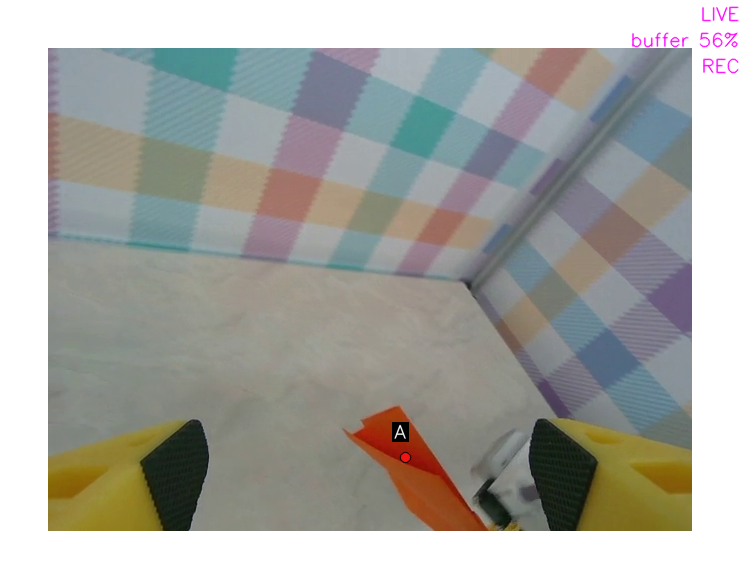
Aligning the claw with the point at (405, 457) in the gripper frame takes 3.4 centimeters to the right and 19.3 centimeters down.
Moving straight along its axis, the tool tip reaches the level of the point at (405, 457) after 16.3 centimeters.
